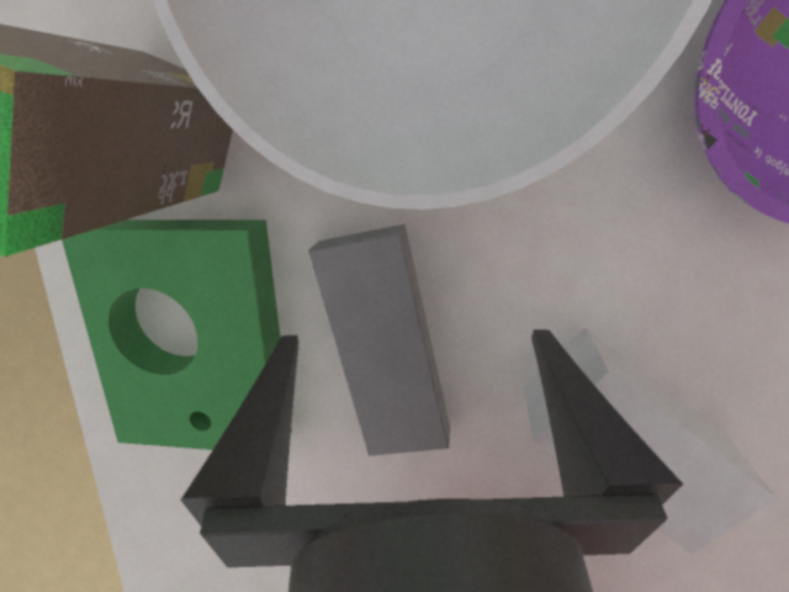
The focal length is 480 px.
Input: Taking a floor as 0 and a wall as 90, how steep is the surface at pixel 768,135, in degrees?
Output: 0
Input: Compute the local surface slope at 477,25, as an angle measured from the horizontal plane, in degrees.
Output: 0
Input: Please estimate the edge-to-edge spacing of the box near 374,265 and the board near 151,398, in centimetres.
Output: 2.1
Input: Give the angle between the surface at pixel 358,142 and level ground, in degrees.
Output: 62
